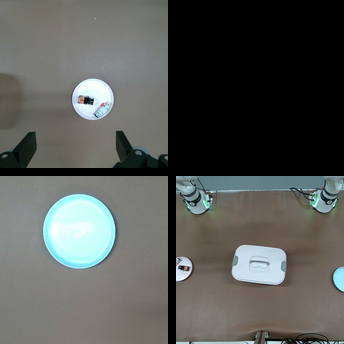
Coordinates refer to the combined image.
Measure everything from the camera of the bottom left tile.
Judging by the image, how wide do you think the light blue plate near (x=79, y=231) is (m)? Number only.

0.184

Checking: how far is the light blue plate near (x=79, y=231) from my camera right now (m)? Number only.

0.616

